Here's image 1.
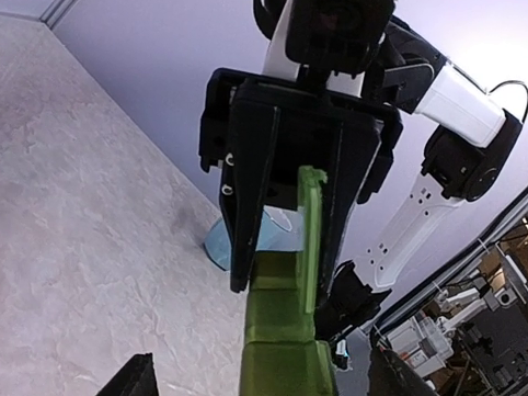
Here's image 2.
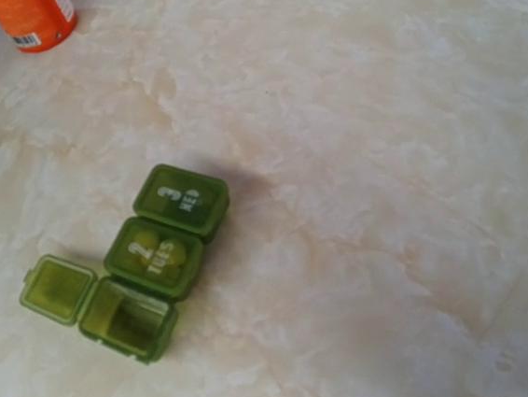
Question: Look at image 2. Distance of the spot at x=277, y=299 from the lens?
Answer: approx. 212 millimeters

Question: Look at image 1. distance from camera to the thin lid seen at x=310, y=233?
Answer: approx. 109 millimeters

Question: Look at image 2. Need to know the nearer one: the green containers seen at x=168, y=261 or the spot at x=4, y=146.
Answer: the green containers seen at x=168, y=261

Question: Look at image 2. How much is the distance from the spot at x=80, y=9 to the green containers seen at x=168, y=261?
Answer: approx. 243 millimeters

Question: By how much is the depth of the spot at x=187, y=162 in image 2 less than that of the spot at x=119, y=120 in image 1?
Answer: 363 millimeters

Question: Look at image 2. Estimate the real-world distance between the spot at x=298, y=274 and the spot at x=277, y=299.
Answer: approx. 15 millimeters

